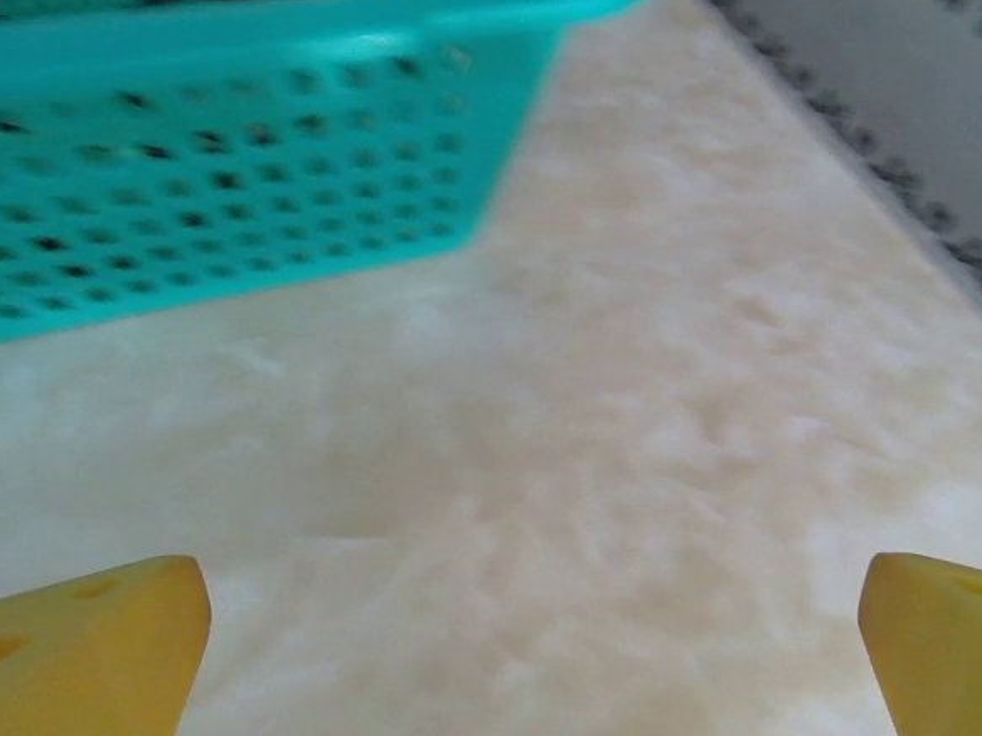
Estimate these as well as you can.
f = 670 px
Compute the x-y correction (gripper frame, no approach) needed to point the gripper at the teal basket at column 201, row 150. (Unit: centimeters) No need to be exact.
left 7 centimeters and up 5 centimeters

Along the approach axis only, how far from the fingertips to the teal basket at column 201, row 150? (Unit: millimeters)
76 millimeters

